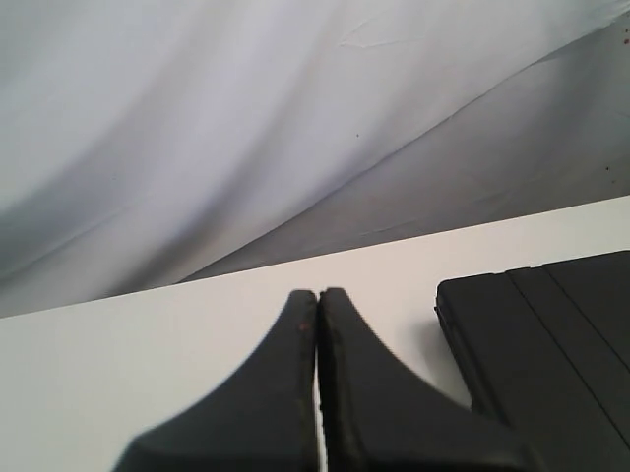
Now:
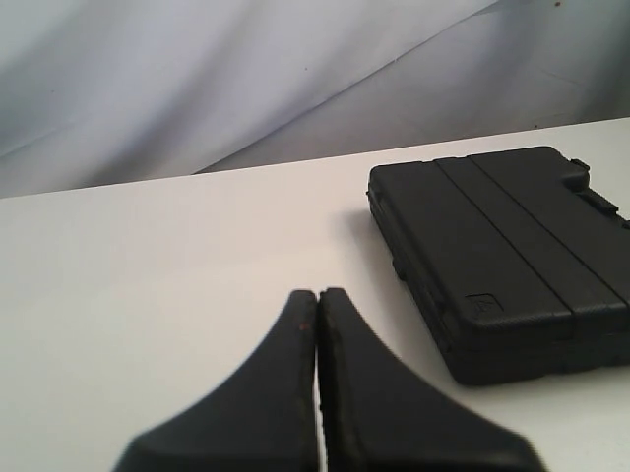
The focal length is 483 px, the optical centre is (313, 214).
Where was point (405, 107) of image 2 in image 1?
[463, 161]
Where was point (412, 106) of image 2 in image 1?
[471, 159]
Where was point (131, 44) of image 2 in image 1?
[186, 129]
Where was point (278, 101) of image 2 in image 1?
[331, 167]
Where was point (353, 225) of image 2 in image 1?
[423, 343]
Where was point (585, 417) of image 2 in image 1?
out of view
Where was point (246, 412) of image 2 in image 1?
on the gripper
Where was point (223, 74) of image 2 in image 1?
[276, 147]
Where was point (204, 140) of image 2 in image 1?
[260, 210]
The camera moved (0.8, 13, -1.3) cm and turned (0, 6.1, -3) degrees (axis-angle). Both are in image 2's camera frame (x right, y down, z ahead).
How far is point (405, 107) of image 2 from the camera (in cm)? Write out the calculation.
Match in image 1: (463, 161)
Lens distortion: small
Corrected for the turn = (463, 161) rotated by (0, -6.1, 3) degrees = (411, 169)
Shift in y = 169 - 107 = 62 px
Pixels from centre = 169 - 214 = -45 px
Depth = (focal length · move down - pixels from centre · move ahead) / shift = (483 · 13 - (-45) · (-1.3)) / 62 = (6279 - 58.5) / 62 = 6220.5 / 62 = 100.3 cm
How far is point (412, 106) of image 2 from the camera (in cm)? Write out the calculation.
Match in image 1: (471, 159)
Lens distortion: small
Corrected for the turn = (471, 159) rotated by (0, -6.1, 3) degrees = (418, 167)
Shift in y = 167 - 106 = 61 px
Pixels from centre = 167 - 214 = -47 px
Depth = (focal length · move down - pixels from centre · move ahead) / shift = (483 · 13 - (-47) · (-1.3)) / 61 = (6279 - 61.1) / 61 = 6217.9 / 61 = 101.9 cm
